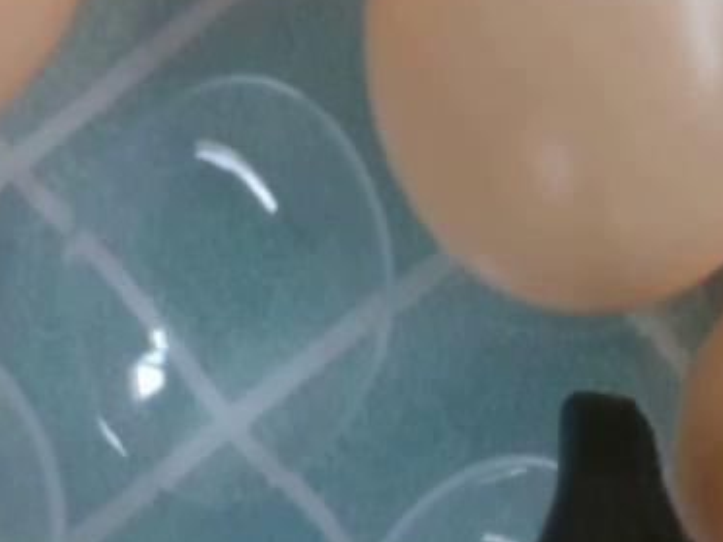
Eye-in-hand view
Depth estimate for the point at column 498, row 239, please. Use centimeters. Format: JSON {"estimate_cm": 10.0}
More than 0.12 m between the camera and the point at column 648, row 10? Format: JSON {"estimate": false}
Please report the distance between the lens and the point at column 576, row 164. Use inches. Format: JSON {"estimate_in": 3.6}
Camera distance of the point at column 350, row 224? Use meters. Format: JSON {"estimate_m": 0.138}
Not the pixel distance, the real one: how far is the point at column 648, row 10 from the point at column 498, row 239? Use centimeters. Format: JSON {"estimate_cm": 2.3}
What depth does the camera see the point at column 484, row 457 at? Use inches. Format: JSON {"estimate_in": 5.6}
